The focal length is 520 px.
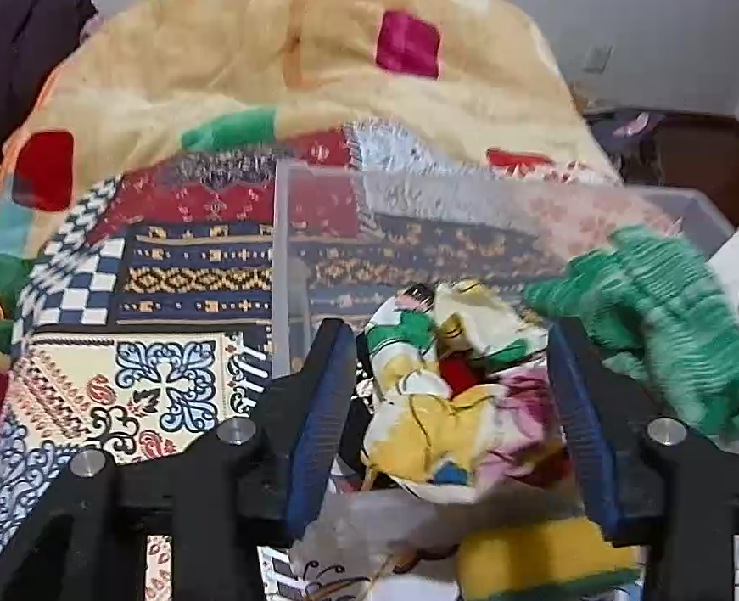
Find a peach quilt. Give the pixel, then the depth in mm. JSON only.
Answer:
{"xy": [316, 51], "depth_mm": 563}

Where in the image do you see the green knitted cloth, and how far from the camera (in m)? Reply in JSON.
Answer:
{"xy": [674, 339], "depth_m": 0.152}

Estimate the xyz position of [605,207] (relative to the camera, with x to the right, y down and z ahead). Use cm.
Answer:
(13.8, -5.2, 28.0)

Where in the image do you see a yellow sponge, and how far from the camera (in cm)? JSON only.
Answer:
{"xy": [538, 565], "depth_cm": 15.7}

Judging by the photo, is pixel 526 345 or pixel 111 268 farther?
pixel 111 268

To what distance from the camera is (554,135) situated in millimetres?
593

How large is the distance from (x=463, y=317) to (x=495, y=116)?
0.484 metres

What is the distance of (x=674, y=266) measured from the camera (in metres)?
0.171

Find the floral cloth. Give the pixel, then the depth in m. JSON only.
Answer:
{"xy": [445, 408], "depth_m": 0.139}

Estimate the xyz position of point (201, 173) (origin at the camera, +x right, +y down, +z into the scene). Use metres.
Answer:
(-0.124, -0.087, 0.357)

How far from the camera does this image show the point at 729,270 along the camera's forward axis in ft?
0.710

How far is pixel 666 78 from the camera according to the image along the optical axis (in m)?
1.600

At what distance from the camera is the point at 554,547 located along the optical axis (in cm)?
16.1

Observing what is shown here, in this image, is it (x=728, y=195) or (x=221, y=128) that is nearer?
(x=221, y=128)

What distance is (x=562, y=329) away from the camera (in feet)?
0.357

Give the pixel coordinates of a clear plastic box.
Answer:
(291, 247)

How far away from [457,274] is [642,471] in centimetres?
23.5

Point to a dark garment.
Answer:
(3, 60)

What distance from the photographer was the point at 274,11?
55.3 cm

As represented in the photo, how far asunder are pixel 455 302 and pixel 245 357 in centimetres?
12.2

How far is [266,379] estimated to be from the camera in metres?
0.243

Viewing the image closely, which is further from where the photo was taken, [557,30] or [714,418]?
[557,30]

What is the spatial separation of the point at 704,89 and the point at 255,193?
2.077 meters
